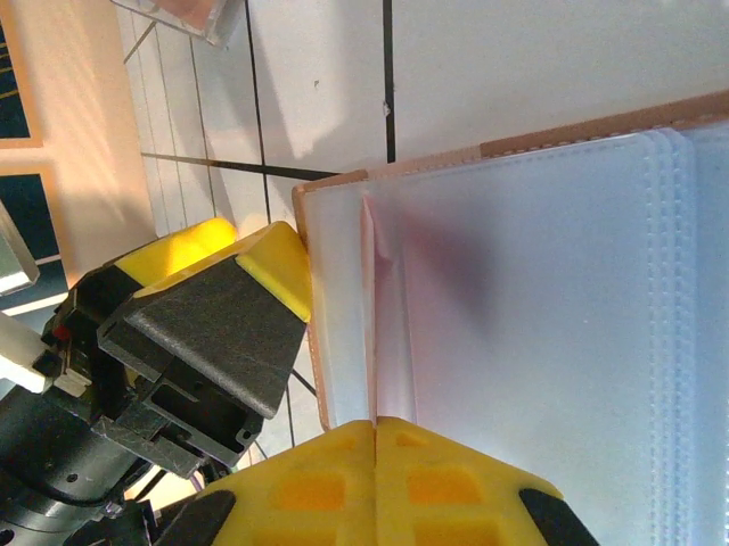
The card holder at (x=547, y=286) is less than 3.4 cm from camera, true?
no

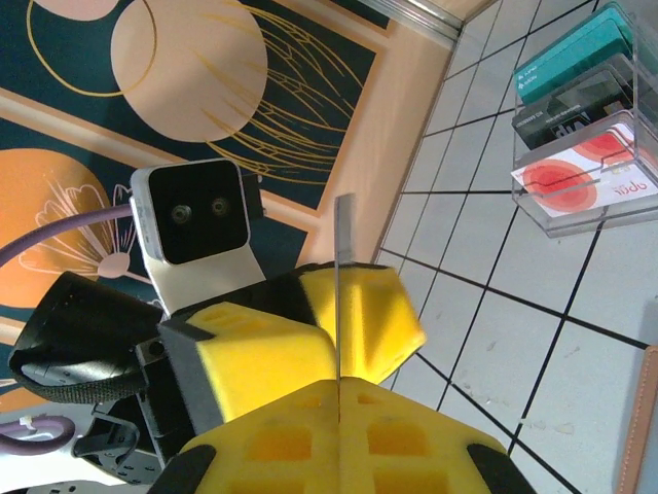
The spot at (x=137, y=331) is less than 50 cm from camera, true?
yes

